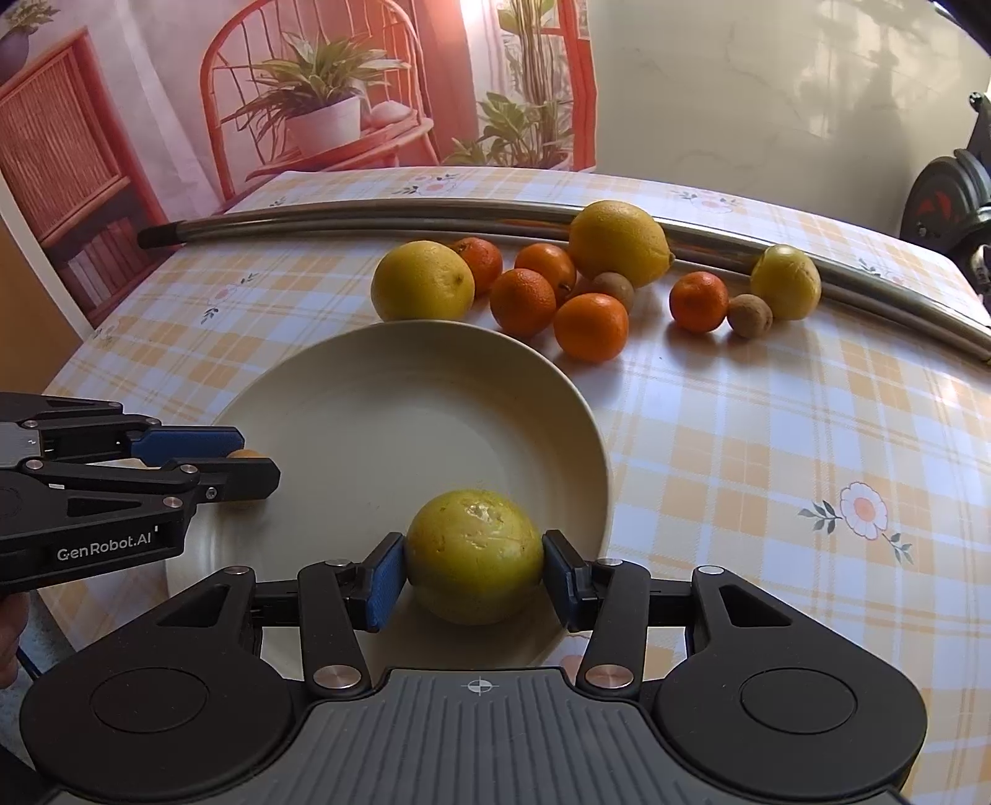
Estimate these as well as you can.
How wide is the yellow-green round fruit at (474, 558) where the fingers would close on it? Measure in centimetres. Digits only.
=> 3.8
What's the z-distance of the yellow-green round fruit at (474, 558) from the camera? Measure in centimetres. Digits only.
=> 11.8
